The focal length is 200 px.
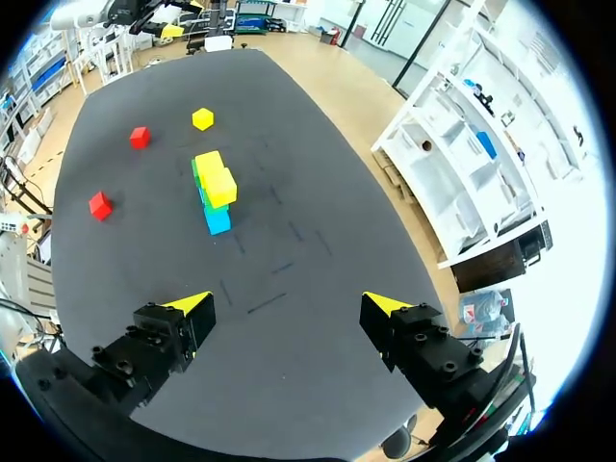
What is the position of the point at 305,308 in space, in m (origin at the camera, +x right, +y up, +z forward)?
(0.014, -0.116, 0.265)

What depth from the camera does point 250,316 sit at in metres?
0.24

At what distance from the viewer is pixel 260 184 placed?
0.32 m

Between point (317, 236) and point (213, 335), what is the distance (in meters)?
0.21

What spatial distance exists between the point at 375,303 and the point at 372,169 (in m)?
1.53

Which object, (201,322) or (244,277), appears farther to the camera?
(244,277)

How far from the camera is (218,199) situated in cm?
21.0

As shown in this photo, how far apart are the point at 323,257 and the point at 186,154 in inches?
11.64

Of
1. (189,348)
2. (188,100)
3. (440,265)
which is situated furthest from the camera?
(440,265)

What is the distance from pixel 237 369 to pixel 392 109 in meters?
2.68

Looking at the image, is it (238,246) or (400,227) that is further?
(400,227)

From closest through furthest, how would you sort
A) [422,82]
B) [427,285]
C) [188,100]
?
[427,285]
[188,100]
[422,82]

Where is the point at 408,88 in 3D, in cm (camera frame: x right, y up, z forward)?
(170.0, 205.0, 219.2)

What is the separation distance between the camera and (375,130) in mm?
1666

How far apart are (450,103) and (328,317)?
1.45 meters

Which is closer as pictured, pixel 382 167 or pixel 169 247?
pixel 169 247

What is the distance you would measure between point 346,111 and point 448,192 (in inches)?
46.87

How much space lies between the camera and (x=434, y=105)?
913mm

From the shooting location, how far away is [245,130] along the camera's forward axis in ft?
1.20

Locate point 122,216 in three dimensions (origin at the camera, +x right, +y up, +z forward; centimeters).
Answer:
(-27.7, 1.3, 24.0)

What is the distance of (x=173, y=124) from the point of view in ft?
1.09

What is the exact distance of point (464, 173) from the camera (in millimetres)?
911

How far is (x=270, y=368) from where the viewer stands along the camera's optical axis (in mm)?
220
